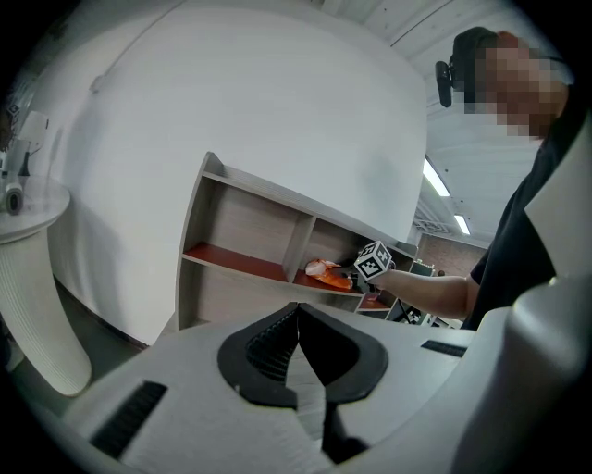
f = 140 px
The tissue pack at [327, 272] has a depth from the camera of 48.2cm.
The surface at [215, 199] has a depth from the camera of 41.8cm.
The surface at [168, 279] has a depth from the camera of 40.5cm.
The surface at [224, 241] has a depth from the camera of 45.2cm.
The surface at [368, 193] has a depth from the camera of 55.4cm.
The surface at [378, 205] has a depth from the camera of 58.1cm.
